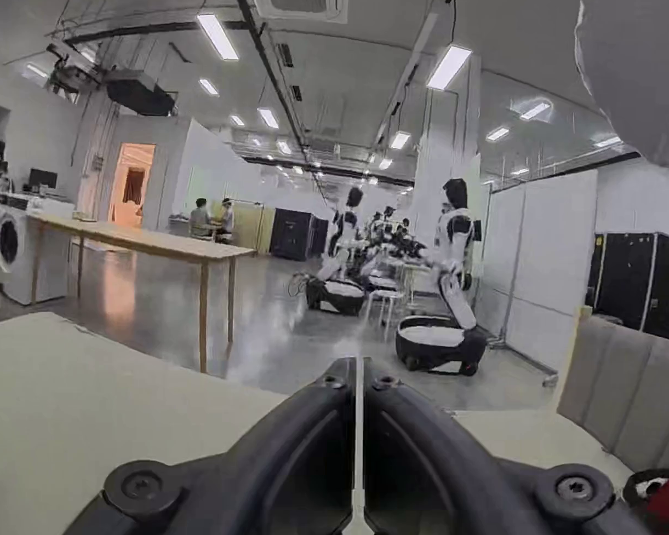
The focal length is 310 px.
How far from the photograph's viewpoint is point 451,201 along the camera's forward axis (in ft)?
7.685

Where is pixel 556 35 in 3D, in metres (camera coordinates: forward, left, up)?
(3.455, -3.927, 4.041)

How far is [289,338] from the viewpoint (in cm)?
277.3

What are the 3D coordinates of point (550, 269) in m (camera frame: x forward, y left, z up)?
(2.348, -1.934, -0.070)

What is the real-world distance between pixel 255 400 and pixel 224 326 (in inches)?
82.06

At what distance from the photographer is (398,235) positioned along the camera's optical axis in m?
2.205

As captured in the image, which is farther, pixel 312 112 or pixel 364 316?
pixel 312 112

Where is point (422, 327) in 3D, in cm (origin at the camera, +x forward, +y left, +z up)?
(234.2, -67.9, -48.2)

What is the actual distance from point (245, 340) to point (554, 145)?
899.6cm

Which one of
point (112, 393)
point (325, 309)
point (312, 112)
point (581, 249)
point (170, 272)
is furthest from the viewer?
point (312, 112)

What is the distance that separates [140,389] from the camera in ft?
2.415

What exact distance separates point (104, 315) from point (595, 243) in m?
5.792

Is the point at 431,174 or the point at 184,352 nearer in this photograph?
the point at 184,352

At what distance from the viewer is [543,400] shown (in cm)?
178.6

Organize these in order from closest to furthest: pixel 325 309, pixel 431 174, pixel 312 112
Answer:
pixel 325 309, pixel 431 174, pixel 312 112

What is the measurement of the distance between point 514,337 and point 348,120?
7.650m

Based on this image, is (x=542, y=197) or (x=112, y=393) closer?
(x=112, y=393)

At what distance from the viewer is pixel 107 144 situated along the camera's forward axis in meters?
6.060

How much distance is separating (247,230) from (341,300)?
196.31 inches

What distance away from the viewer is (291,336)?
280.9 cm

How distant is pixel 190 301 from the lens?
3.346 metres

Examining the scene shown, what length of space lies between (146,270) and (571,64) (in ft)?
28.742

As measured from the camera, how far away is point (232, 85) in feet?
23.948
